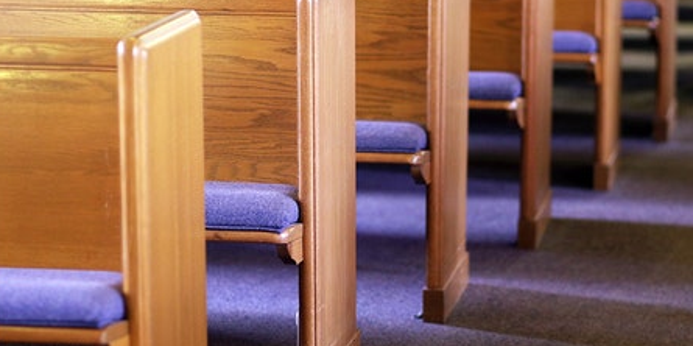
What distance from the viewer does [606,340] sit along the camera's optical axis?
391 cm

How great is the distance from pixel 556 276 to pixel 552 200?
84 cm

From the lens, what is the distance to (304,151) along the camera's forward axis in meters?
3.26

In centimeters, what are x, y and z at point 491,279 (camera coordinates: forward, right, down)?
(444, 40, 30)

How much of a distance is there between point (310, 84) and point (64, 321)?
0.83 m

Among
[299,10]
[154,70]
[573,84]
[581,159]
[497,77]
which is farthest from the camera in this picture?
[573,84]

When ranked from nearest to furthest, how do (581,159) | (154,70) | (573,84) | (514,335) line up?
1. (154,70)
2. (514,335)
3. (581,159)
4. (573,84)

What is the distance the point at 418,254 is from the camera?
4.68 m

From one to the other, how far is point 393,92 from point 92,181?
1357 mm

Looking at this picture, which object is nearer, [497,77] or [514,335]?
[514,335]

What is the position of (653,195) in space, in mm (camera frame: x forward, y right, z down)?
(5330, 1021, 75)

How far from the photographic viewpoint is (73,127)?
293 centimetres

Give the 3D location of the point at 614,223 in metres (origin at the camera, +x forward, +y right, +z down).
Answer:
(5.00, 0.84, 0.16)

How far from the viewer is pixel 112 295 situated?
8.72ft

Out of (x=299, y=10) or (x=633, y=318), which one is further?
(x=633, y=318)

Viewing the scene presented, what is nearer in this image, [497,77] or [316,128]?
[316,128]

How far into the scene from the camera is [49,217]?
294cm

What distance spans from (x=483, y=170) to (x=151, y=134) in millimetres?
3183

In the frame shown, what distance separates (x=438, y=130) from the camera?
4.01 metres

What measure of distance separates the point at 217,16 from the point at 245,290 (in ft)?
3.46

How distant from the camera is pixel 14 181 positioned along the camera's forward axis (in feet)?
9.70

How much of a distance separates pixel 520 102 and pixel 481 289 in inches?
24.2

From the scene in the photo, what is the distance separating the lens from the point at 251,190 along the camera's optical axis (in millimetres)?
3374
